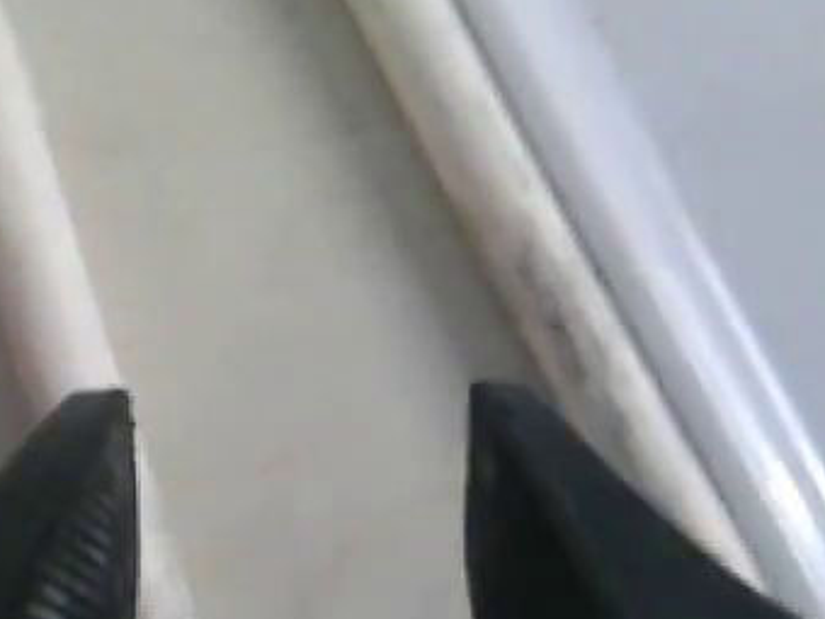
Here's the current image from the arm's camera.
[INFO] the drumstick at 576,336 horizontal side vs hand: right
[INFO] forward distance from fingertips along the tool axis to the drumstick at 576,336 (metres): 0.058
